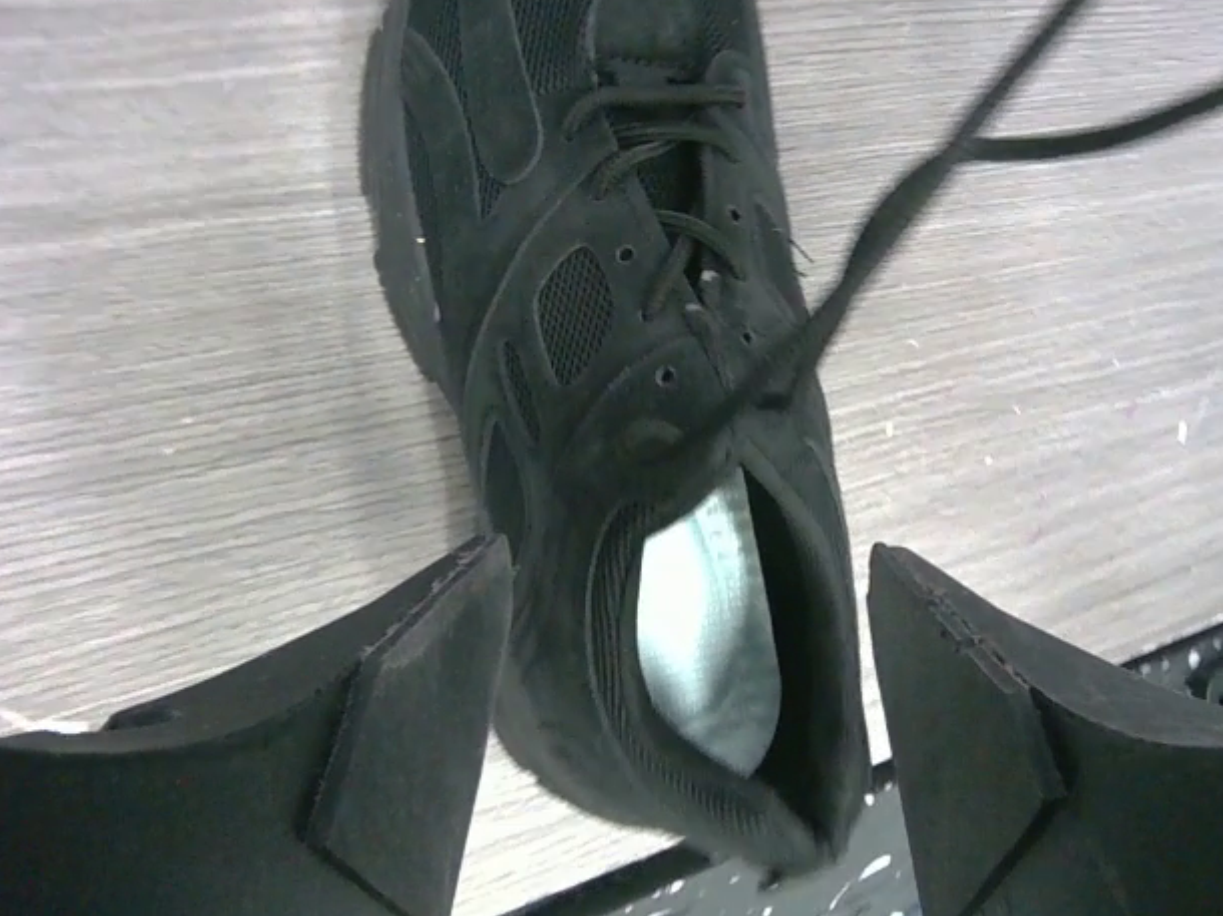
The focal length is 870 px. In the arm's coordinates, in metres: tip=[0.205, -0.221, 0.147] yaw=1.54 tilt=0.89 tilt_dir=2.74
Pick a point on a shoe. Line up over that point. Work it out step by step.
Shoe: at (586, 269)
Spot straight below the gripper: (618, 532)
Gap right in the picture ≈ -0.002 m
Gap up in the picture ≈ 0.056 m
Picture right, in the arm's axes = (cos(yaw), sin(yaw)) = (cos(1.54), sin(1.54)) = (0.031, 1.000)
Picture up, in the arm's axes = (-sin(yaw), cos(yaw)) = (-1.000, 0.031)
Move = gap right * picture right + gap up * picture up = -0.002 * (0.031, 1.000) + 0.056 * (-1.000, 0.031) = (-0.056, 0.000) m
Target = tip + move = (0.205, -0.221) + (-0.056, 0.000) = (0.149, -0.221) m
Distance to move = sqrt((-0.056)^2 + 0.000^2) = 0.056 m
Lined up to begin with (within 0.02 m)? 0.056 >= 0.02, so no
